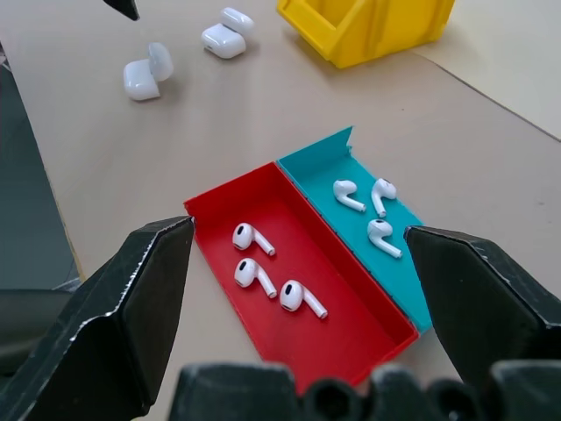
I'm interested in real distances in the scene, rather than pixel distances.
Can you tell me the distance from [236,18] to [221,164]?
19.0cm

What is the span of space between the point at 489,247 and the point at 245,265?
0.529 feet

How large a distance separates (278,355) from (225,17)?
0.351 meters

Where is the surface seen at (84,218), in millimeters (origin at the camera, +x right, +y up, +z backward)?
(-142, -7, -256)

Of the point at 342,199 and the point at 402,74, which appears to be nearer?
the point at 342,199

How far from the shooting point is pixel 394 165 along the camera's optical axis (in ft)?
0.919

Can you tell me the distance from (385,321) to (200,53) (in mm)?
345

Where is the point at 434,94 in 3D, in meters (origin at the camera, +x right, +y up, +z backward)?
(0.154, 0.113, -0.336)

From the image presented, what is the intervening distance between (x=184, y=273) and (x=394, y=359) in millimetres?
151

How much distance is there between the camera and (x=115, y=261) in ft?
0.218

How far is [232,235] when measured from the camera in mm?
243

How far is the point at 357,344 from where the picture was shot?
0.196 m

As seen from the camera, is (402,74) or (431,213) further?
(402,74)

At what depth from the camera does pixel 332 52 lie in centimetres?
33.5

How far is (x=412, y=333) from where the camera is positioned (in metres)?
0.178

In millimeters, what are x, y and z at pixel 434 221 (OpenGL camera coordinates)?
(113, -8, -246)

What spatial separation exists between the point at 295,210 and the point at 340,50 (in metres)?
0.188

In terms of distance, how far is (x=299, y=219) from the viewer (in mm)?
247

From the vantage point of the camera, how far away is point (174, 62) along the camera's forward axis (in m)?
0.380

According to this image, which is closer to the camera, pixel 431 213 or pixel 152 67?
pixel 431 213

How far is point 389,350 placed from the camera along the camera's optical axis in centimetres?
19.3
